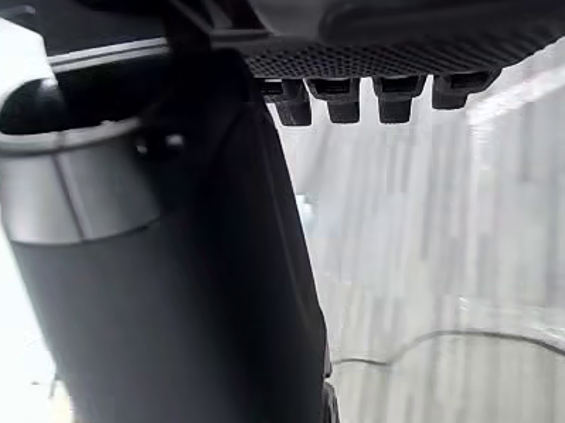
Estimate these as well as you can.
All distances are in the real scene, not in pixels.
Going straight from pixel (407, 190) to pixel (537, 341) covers 60 cm.
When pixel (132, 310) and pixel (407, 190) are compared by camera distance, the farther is pixel (407, 190).
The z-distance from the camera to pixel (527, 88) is 90 cm.
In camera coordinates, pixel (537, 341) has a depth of 77 cm.
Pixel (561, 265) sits 75 cm from the camera.
